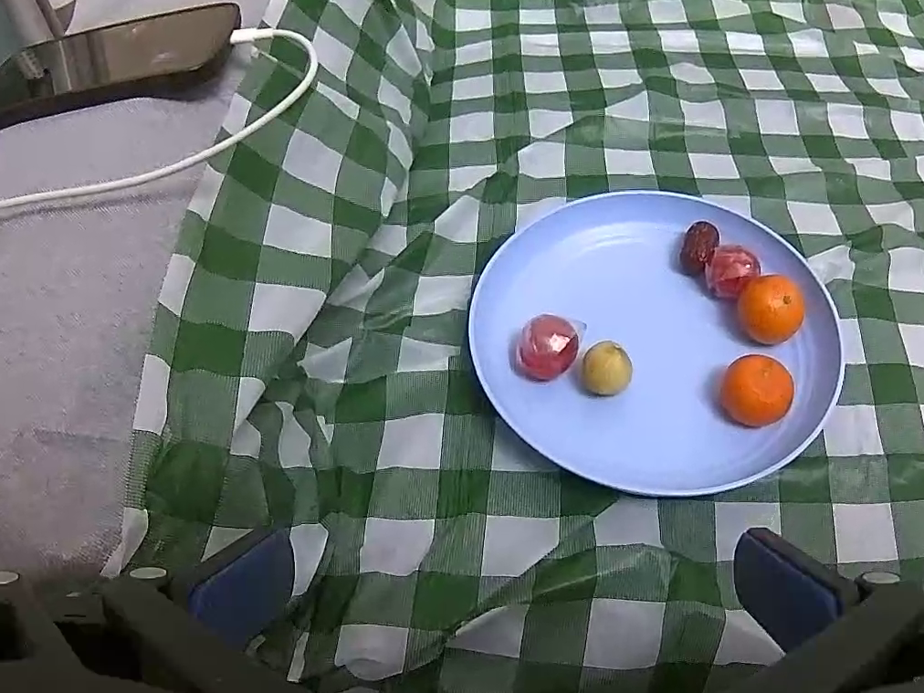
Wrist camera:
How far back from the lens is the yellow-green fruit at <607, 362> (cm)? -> 33.3 cm
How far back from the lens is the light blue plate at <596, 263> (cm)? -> 39.4 cm
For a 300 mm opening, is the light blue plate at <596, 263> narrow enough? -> yes
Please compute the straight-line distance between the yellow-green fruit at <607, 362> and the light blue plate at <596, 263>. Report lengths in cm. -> 8.4 cm
